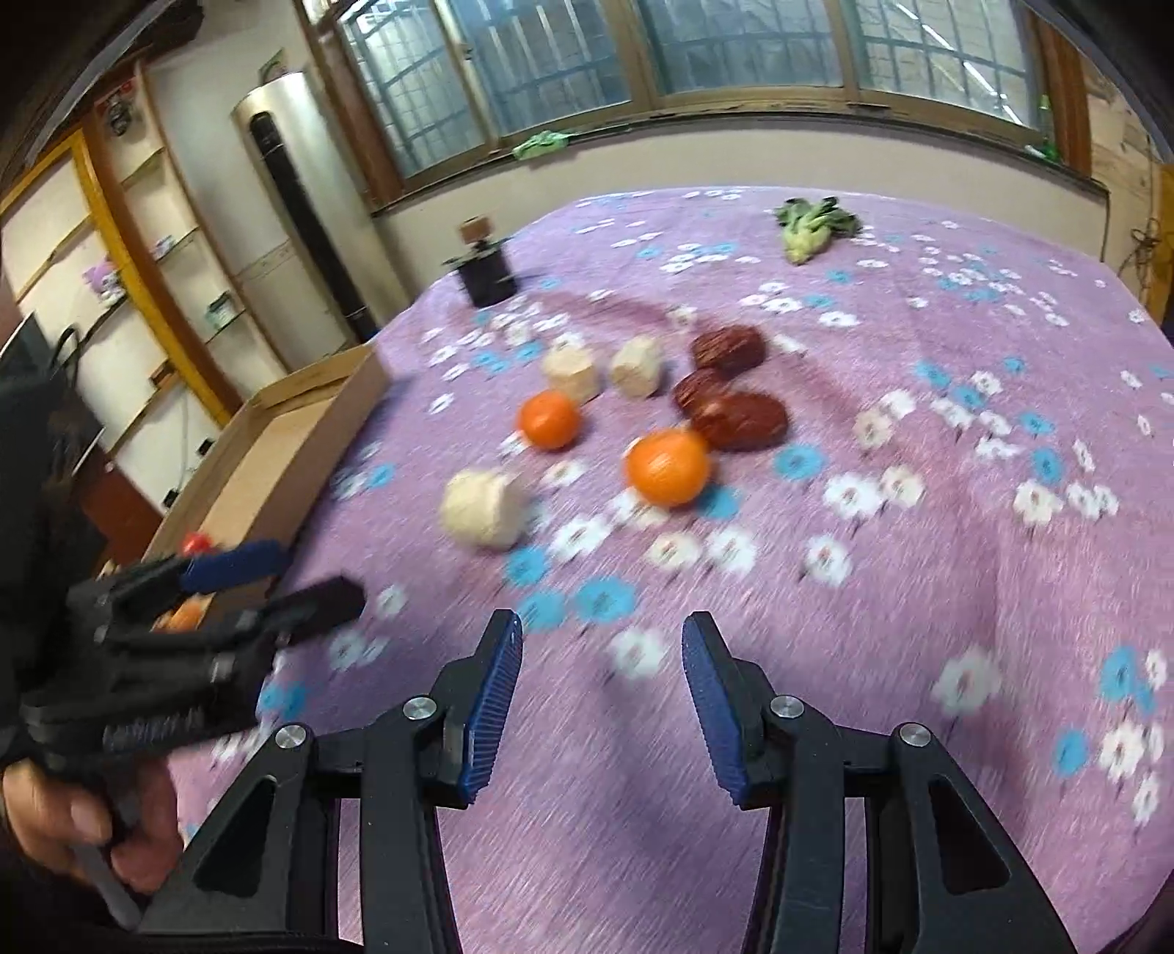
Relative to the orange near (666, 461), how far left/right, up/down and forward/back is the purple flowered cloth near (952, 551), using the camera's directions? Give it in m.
right 0.113 metres, down 0.036 metres, back 0.040 metres

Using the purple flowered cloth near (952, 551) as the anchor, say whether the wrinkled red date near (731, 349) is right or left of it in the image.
left

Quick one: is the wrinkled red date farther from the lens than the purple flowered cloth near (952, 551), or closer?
farther

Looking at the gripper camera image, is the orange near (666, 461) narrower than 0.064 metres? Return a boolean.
true

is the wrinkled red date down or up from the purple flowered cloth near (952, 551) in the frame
up

